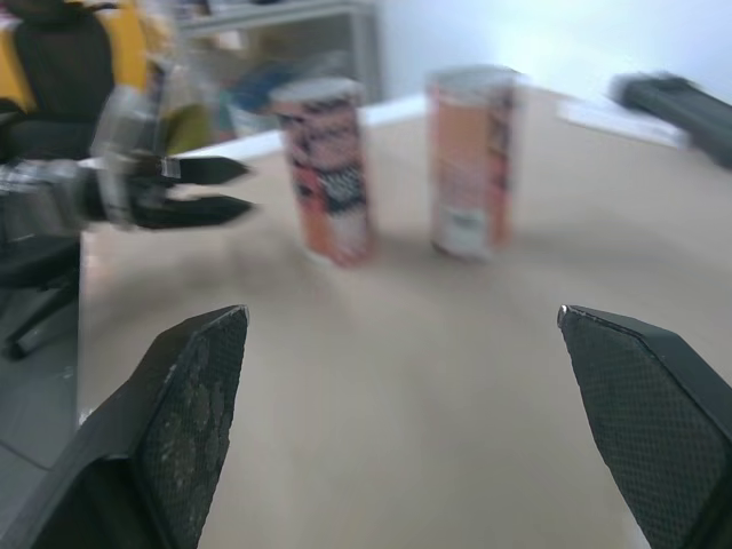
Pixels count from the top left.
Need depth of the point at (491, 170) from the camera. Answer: I'd say 34.3 cm.
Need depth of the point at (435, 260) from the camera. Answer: I'd say 37.5 cm.
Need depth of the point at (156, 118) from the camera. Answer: I'd say 36.7 cm.
